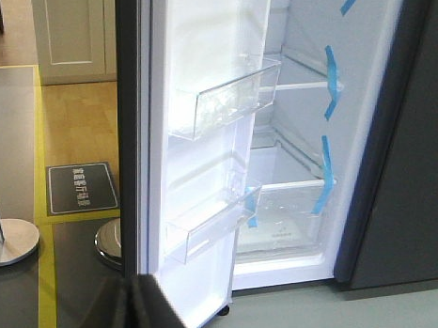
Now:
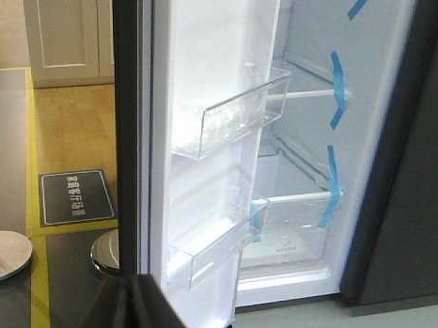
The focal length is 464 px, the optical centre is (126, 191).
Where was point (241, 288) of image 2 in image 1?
[238, 271]
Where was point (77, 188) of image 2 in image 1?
[83, 180]
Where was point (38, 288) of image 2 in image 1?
[44, 272]
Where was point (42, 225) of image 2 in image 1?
[49, 214]
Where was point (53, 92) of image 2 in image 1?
[60, 89]
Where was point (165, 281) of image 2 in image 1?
[163, 257]
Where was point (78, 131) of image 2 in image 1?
[84, 126]
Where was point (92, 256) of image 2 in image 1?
[97, 243]
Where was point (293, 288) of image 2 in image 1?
[288, 272]
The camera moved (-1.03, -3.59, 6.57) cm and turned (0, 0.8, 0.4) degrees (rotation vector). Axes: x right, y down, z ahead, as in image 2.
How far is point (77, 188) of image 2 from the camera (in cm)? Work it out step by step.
In image 1: (83, 180)
Lens distortion: small
Without the rotation = (83, 180) rotated by (0, -0.8, -0.4) degrees = (76, 180)
Disparity in y = 180 − 188 = -8 px, too small to triangulate
Estimated depth ≈ 202.1 cm
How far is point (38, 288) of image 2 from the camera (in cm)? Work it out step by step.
In image 1: (44, 272)
Lens distortion: small
Without the rotation = (44, 272) rotated by (0, -0.8, -0.4) degrees = (38, 273)
Disparity in y = 273 − 288 = -15 px
Pixels from centre = 273 − 191 = 82 px
Depth = (focal length × move down − pixels from centre × move ahead) ÷ disparity = (464 × (-3.59) − 82 × 6.57) ÷ (-15) = (-1665.76 − 538.74) ÷ (-15) = -2204.5 ÷ (-15) = 147.0 cm
